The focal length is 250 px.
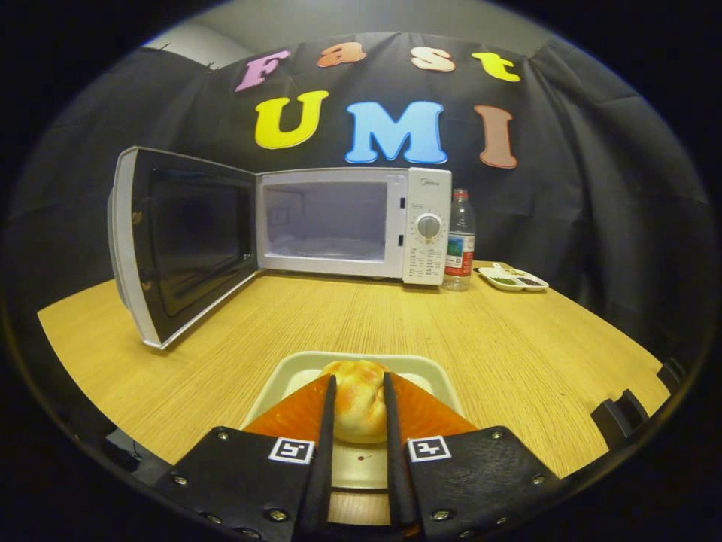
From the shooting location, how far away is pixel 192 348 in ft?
0.746

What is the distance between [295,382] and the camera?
0.189 meters

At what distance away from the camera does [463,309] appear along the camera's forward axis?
1.216 ft

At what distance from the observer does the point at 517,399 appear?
15.9 centimetres

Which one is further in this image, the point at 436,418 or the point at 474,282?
the point at 474,282

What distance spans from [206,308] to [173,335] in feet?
0.282

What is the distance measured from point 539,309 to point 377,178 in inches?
16.12

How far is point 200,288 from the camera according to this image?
28.9 cm

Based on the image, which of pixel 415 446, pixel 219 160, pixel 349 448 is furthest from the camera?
pixel 219 160

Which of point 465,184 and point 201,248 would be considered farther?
point 465,184

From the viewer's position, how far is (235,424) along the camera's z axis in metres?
0.132

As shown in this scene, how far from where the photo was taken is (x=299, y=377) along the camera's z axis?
0.196m

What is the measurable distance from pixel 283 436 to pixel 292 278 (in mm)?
455

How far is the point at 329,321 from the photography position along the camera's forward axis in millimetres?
325

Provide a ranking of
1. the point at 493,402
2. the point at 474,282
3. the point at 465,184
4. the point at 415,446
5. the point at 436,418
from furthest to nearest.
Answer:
the point at 465,184
the point at 474,282
the point at 493,402
the point at 436,418
the point at 415,446

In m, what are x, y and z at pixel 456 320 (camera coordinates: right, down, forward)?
(0.140, 0.081, 0.333)

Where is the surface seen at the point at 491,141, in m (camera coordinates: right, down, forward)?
(0.442, -0.514, 0.640)

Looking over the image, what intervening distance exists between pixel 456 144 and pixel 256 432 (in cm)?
88.2

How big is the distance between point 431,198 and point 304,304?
292 millimetres

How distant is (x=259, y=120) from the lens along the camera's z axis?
2.415 ft

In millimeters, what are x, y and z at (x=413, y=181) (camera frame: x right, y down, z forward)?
(89, -176, 388)

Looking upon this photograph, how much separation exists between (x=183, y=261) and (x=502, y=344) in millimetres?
425

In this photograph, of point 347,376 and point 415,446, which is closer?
point 415,446
